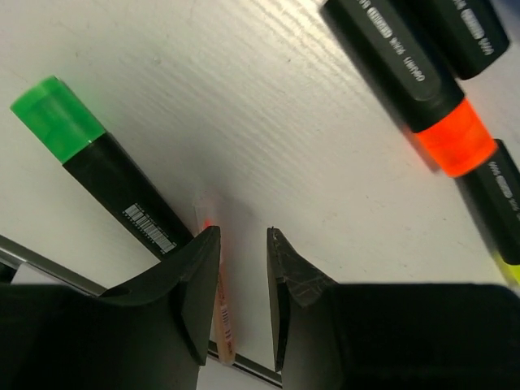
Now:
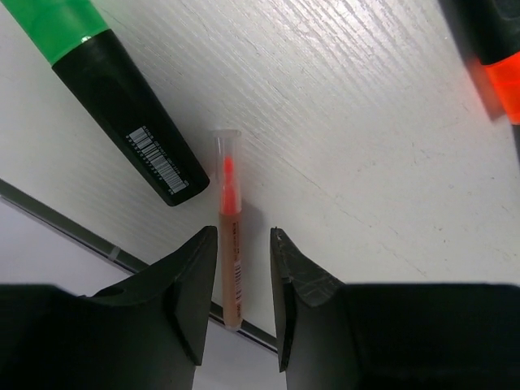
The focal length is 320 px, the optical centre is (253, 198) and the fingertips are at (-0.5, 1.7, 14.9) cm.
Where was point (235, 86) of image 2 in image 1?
[208, 162]
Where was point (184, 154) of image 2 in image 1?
[171, 221]
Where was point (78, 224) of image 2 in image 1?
[88, 279]
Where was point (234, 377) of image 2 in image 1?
out of view
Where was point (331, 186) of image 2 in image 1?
[300, 235]
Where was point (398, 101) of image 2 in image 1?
[348, 163]
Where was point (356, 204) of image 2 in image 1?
[325, 249]
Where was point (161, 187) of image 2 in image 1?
[154, 248]
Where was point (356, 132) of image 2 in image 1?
[315, 191]
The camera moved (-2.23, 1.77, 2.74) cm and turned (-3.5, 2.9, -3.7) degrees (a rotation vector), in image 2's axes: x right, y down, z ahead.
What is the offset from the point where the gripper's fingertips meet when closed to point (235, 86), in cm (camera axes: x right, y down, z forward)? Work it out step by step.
In image 1: (208, 162)
Lens distortion: small
With the camera's turn undone = (208, 162) rotated by (3.5, -2.9, 3.7) degrees = (194, 138)
Disparity in y = 138 − 86 = 52 px
Pixels from centre = 138 − 198 = -60 px
Depth = (focal length × move down − pixels from centre × move ahead) / disparity = (320 × 1.77 − (-60) × 2.74) / 52 = (566.4 − (-164.4)) / 52 = 730.8 / 52 = 14.1 cm
Right of the camera = (x − centre x) × depth / focal length = (235 − 253) × 14.1 / 320 = -0.8 cm
Down from the camera = (y − centre y) × depth / focal length = (86 − 198) × 14.1 / 320 = -4.9 cm
From the fingertips = (right, down, depth) − fingertips = (-0.8, -4.9, 14.1) − (-0.5, 1.7, 14.9) = (-0.3, -6.6, -0.8) cm
Would closing now pinch that exact spot? no
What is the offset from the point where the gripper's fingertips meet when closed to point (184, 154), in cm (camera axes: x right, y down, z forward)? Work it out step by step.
In image 1: (171, 221)
Lens distortion: small
With the camera's turn undone = (171, 221) rotated by (3.5, -2.9, 3.7) degrees = (153, 196)
Disparity in y = 196 − 154 = 42 px
Pixels from centre = 196 − 198 = -2 px
Depth = (focal length × move down − pixels from centre × move ahead) / disparity = (320 × 1.77 − (-2) × 2.74) / 42 = (566.4 − (-5.48)) / 42 = 571.88 / 42 = 13.6 cm
Right of the camera = (x − centre x) × depth / focal length = (184 − 253) × 13.6 / 320 = -2.9 cm
Down from the camera = (y − centre y) × depth / focal length = (154 − 198) × 13.6 / 320 = -1.9 cm
From the fingertips = (right, down, depth) − fingertips = (-2.9, -1.9, 13.6) − (-0.5, 1.7, 14.9) = (-2.4, -3.6, -1.3) cm
Would closing now pinch that exact spot? no
